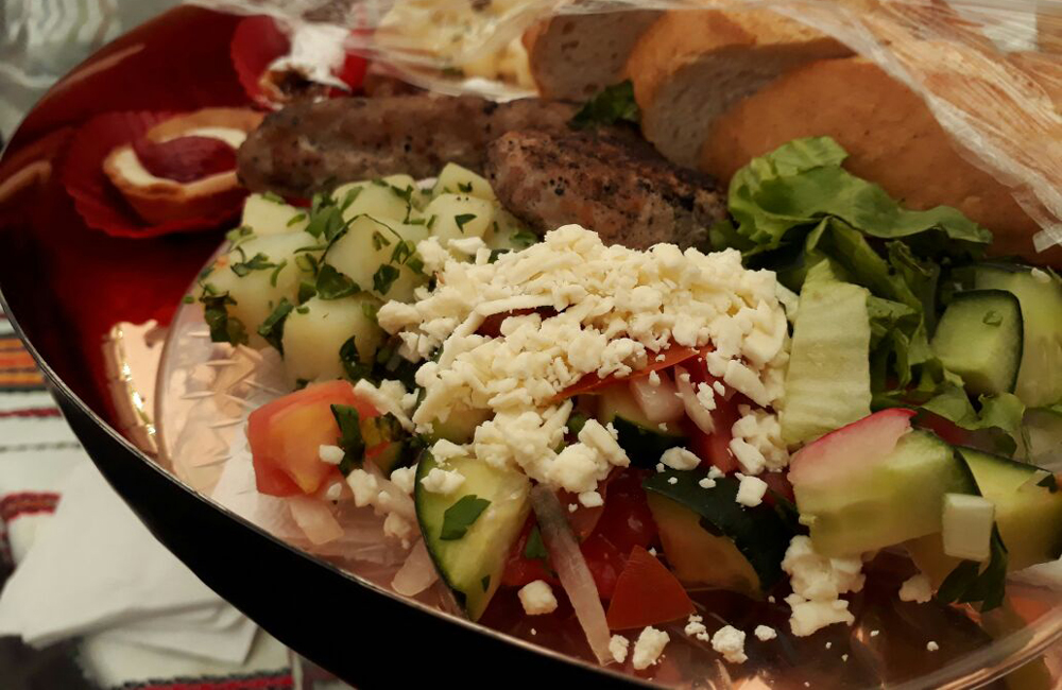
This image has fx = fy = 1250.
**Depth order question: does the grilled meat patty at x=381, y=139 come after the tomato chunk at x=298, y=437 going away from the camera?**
Yes.

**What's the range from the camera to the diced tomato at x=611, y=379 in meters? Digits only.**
0.226

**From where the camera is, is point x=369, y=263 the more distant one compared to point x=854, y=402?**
Yes.

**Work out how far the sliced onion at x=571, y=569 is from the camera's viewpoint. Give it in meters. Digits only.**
0.219

